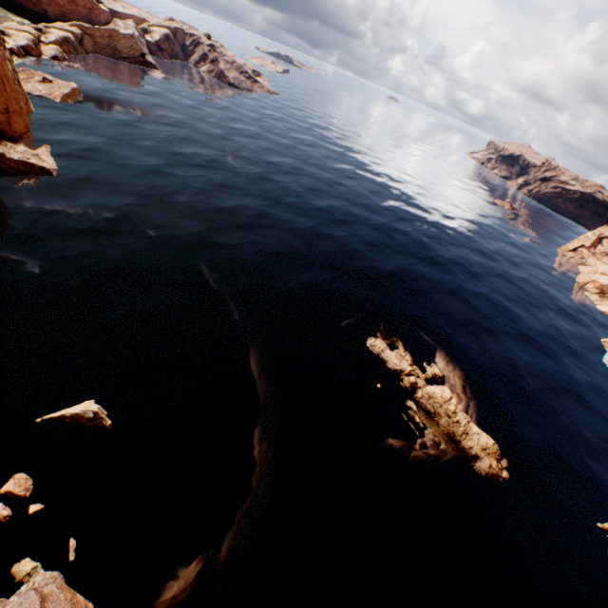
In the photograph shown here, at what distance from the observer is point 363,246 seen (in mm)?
53188

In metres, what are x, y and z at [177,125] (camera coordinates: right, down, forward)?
(-28.24, -39.66, 67.69)

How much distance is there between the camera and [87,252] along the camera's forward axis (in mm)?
32375

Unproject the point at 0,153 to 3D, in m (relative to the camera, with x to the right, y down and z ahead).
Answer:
(-36.13, -17.92, 36.19)

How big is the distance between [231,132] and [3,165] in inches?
1990

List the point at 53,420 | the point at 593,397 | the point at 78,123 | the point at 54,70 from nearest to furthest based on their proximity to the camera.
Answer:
the point at 53,420
the point at 593,397
the point at 78,123
the point at 54,70

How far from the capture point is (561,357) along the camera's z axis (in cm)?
4675

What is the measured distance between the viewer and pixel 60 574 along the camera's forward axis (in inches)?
588

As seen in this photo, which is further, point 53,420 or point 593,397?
point 593,397

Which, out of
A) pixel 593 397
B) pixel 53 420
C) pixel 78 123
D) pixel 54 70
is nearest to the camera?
pixel 53 420

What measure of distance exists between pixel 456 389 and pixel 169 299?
108 ft

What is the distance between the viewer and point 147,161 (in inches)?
2023

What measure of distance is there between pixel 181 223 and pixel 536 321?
196 feet

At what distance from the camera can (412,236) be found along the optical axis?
63.6 meters

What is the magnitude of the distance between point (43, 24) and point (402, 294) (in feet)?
371

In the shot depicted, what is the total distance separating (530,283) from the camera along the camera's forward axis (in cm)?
6475

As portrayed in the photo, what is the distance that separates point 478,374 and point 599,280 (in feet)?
193

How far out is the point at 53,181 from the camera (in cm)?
3928

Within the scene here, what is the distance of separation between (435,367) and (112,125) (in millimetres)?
69119

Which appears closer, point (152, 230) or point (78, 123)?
point (152, 230)

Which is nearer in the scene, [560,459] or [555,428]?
[560,459]

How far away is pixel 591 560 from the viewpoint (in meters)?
25.0

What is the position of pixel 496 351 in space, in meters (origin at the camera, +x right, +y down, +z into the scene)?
(26.84, 6.69, 42.41)
